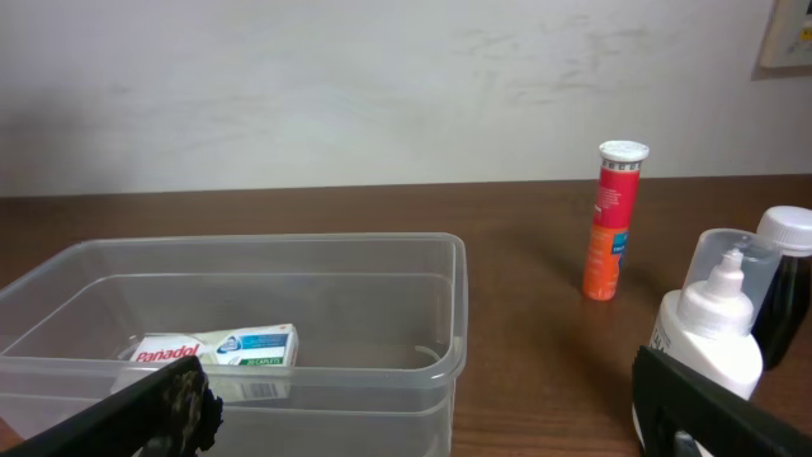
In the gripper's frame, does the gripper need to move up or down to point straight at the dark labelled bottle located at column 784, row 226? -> down
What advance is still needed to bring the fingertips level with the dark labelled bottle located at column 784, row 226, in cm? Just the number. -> 15.3
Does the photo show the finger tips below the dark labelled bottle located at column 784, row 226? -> yes
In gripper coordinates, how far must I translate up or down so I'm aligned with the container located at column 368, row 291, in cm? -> down 10.7
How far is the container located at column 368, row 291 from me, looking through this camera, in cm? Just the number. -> 32.0
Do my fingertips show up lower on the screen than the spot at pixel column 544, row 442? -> no
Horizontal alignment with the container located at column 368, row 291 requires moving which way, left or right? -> left
